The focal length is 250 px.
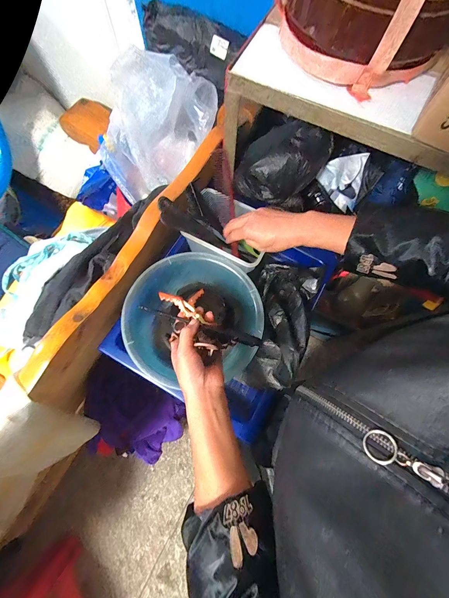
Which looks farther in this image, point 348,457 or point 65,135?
point 65,135

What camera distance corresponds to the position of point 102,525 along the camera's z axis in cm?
104.8

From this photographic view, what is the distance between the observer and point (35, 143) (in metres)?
1.05

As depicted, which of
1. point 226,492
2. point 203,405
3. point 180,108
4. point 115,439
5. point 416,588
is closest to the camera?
point 416,588

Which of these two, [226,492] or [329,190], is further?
[329,190]

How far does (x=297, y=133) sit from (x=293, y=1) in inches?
6.52

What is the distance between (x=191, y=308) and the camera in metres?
0.38

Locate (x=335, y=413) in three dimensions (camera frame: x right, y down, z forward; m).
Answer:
(0.093, 0.096, 0.212)

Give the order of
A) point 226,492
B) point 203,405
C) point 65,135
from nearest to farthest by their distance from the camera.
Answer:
point 226,492 → point 203,405 → point 65,135

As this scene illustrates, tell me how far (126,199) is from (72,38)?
0.79m

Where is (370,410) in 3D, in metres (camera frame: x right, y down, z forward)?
(0.116, 0.088, 0.200)

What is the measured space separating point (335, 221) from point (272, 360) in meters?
0.24

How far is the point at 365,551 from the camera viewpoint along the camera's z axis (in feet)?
0.49

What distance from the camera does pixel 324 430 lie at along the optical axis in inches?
8.38

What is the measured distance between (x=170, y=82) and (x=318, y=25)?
0.25 meters

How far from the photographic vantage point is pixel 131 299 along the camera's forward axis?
44.8 cm

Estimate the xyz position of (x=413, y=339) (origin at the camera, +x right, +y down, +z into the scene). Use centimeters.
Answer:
(16.9, 3.6, 22.5)

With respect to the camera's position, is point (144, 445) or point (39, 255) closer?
point (39, 255)

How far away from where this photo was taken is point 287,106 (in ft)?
1.24

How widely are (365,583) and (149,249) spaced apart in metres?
0.55

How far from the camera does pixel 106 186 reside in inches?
30.82

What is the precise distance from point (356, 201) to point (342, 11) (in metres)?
0.32

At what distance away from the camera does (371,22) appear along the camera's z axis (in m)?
0.31
